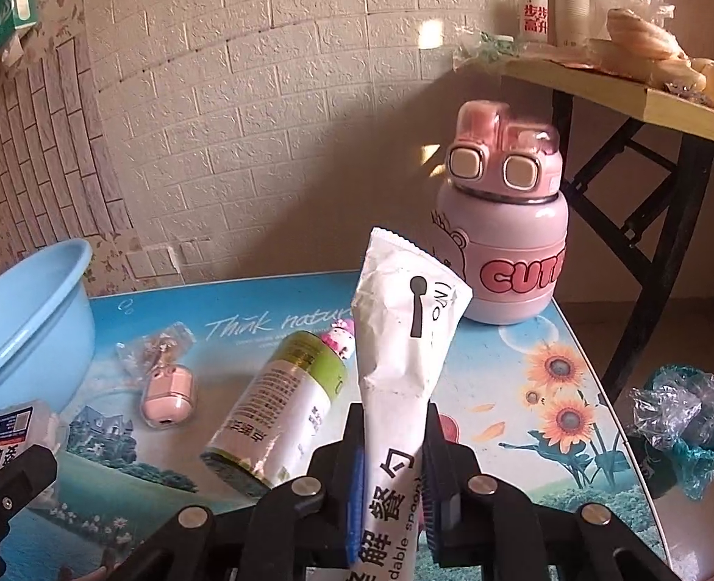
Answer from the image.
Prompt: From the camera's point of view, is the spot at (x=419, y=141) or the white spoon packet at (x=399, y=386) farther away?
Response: the spot at (x=419, y=141)

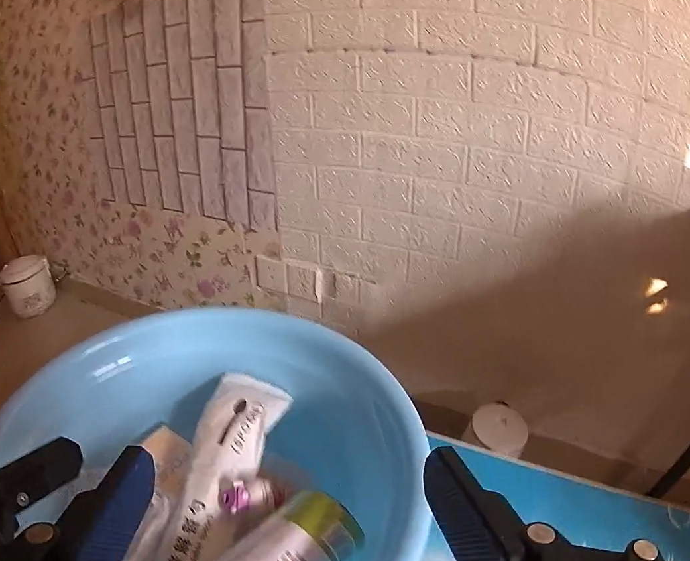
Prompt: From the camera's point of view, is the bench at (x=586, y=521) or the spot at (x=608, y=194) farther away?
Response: the spot at (x=608, y=194)

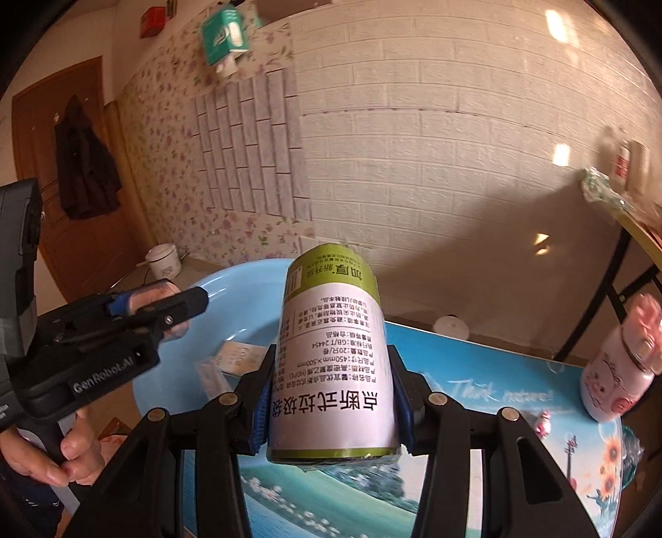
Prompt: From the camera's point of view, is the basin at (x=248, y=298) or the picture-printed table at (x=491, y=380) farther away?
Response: the basin

